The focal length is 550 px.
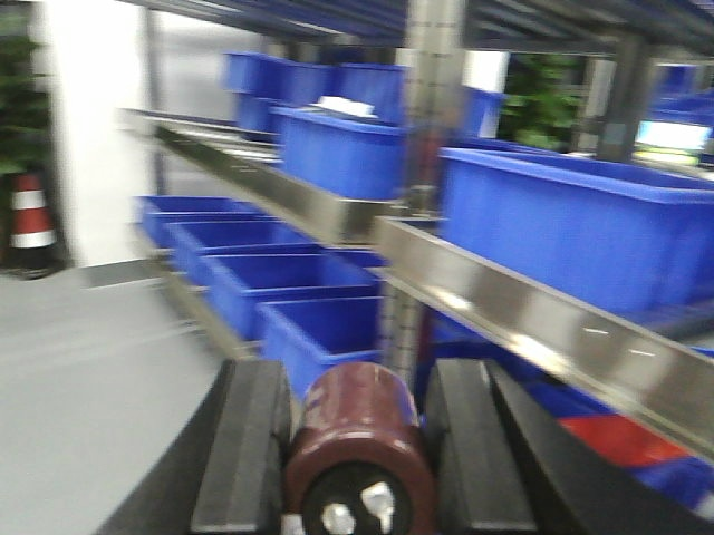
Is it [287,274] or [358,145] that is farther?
[287,274]

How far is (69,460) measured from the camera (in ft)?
5.390

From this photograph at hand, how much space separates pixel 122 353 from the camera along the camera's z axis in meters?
2.260

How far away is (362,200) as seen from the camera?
43.81 inches

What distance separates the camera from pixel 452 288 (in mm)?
916

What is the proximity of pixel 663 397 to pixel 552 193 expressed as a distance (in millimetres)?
278

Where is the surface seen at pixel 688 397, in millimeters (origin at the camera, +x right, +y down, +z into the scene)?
(367, 163, 611)

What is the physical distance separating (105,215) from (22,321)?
2.047 feet

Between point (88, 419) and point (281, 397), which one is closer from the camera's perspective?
point (281, 397)

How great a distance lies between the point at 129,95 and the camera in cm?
265.1

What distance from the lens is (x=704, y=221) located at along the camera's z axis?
70.8 centimetres

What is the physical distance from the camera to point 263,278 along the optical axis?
187.7 cm

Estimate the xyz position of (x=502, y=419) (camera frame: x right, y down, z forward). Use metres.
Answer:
(0.026, 0.030, 0.097)

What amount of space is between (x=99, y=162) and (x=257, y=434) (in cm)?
293.6

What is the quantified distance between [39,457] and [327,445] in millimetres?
1920

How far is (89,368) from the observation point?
213.5 centimetres

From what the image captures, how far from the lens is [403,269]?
1018 millimetres

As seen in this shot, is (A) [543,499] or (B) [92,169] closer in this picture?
(A) [543,499]

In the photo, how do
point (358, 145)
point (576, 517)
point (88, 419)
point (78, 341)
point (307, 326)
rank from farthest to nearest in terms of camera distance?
point (78, 341), point (88, 419), point (307, 326), point (358, 145), point (576, 517)

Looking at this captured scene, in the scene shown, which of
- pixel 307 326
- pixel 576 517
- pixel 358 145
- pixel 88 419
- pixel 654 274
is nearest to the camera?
pixel 576 517

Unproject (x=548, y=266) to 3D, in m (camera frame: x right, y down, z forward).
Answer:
(0.267, 0.025, 0.765)

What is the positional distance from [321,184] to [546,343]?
57.2 centimetres

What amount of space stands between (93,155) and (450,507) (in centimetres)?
294.8
